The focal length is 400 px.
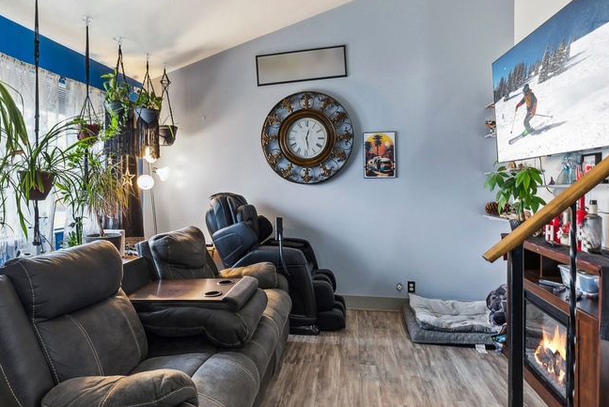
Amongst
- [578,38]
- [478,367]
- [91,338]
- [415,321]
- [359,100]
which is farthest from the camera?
[359,100]

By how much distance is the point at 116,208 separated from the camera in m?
3.42

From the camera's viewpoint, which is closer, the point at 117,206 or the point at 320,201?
the point at 117,206

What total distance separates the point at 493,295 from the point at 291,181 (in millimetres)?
2152

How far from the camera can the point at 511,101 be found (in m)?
3.17

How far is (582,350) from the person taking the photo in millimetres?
2165

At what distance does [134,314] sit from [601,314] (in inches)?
85.8

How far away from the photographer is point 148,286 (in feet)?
7.66

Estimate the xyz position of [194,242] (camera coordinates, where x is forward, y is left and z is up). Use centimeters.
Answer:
(274, 78, -26)

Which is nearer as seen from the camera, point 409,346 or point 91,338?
point 91,338

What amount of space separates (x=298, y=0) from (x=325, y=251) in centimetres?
252

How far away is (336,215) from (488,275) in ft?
5.11

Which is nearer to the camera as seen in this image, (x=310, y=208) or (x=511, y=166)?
(x=511, y=166)

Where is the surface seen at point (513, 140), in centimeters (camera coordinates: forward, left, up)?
(321, -160, 50)

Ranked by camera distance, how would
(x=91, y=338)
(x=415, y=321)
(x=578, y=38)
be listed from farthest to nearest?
(x=415, y=321), (x=578, y=38), (x=91, y=338)

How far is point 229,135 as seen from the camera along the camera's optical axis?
175 inches

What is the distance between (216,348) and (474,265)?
2926mm

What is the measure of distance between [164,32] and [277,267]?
7.60 ft

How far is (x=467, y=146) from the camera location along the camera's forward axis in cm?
399

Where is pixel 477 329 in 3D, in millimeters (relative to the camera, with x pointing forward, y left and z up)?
(3323, -1356, -990)

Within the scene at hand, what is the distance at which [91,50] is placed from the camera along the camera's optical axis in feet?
11.7

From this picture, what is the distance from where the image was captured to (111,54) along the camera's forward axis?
3688 millimetres

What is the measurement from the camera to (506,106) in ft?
10.8
